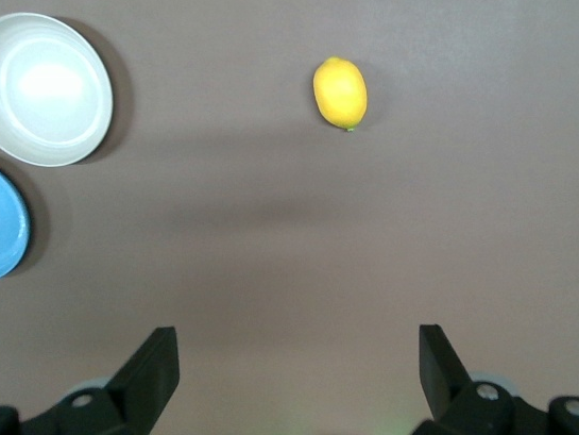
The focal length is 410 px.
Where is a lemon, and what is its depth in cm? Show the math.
Position in the image: (339, 84)
Edges: (337, 57), (343, 128)
Apparent size = √((343 - 337)² + (128 - 57)²) = 71 px
Real size ≈ 8.4 cm
Depth = focal length × real size / apparent size = 410 × 8.4 / 71 = 48.5 cm
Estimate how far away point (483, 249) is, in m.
0.566
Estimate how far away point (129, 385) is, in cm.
11.3
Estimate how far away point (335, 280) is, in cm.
59.0
